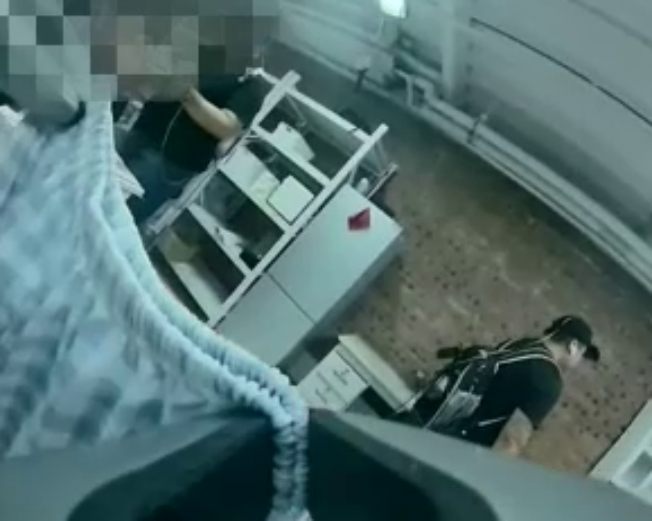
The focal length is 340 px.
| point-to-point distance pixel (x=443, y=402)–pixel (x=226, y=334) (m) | 1.6 |
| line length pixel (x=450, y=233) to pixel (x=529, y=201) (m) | 0.7 |
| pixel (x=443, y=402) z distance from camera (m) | 1.5 |
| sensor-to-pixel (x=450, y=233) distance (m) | 2.7 |
